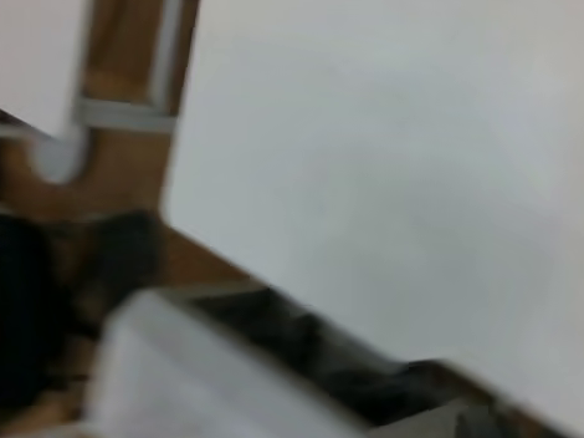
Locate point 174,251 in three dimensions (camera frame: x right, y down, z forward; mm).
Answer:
(-342, 97, 2217)

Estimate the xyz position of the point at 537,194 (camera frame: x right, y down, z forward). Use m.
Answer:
(0.201, -0.020, 0.616)

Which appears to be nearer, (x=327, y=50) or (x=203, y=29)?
(x=327, y=50)

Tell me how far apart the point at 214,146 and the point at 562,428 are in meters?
0.50

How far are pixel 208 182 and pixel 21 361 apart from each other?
4.143 feet

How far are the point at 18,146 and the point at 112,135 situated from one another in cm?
62.3

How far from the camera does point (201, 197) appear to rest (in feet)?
2.99

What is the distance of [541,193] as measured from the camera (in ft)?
2.01

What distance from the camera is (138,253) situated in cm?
231.8

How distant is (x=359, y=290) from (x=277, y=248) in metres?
0.12

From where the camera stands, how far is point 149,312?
41.30 inches

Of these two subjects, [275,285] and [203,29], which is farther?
[203,29]

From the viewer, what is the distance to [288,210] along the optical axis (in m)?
0.81

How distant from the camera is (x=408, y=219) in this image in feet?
2.31

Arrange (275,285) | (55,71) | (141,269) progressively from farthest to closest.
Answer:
(141,269), (55,71), (275,285)

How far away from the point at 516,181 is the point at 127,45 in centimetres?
192.0

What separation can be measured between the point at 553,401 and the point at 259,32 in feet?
1.62

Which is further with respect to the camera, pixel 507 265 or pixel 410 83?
pixel 410 83

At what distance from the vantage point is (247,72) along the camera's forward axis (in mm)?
858

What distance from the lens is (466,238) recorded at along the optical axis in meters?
0.66

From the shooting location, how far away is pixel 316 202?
0.78 m

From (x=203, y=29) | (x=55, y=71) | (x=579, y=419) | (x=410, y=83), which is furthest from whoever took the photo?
(x=55, y=71)

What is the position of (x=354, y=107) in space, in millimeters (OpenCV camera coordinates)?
(62, -110, 750)
